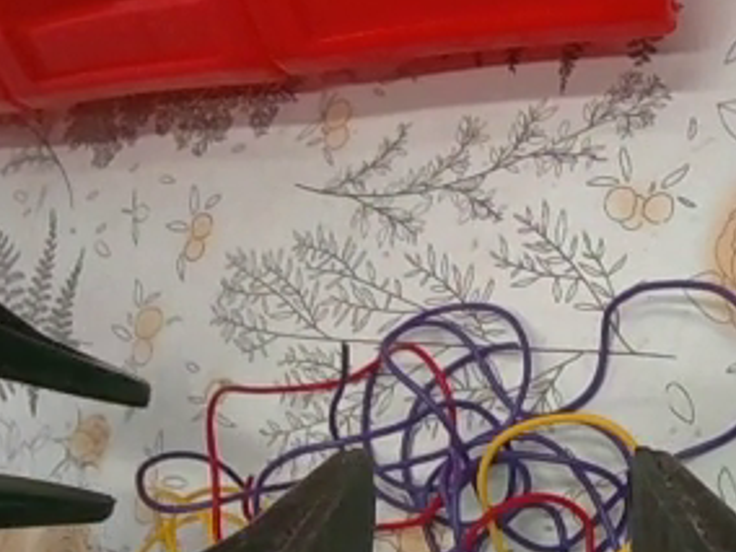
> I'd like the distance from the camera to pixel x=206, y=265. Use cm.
Seen from the camera, pixel x=206, y=265 lies at a depth of 34.0 cm.
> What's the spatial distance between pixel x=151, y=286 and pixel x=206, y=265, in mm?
Straight-line distance, pixel x=151, y=286 to pixel x=206, y=265: 25 mm.
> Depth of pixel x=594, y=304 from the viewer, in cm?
The camera is separated from pixel x=594, y=304 by 25.0 cm.
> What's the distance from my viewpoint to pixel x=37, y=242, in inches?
In this image, the depth of pixel x=37, y=242 is roughly 15.7 in.
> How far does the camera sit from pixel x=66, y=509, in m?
Measured from the camera, pixel x=66, y=509 is 0.232 m away.
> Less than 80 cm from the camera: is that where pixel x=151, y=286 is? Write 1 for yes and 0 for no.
1
